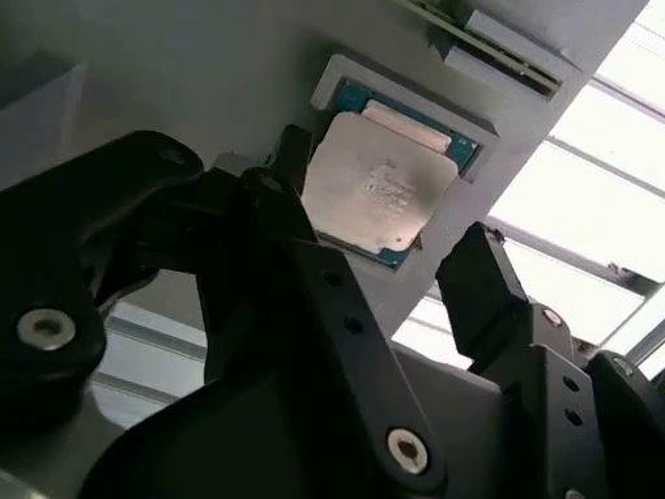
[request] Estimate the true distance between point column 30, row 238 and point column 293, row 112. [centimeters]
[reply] 10.8 cm.
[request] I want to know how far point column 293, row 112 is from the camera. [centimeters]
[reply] 16.6 cm.
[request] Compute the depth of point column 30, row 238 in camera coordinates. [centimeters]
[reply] 7.1 cm.
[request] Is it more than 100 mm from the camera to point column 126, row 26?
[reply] Yes.
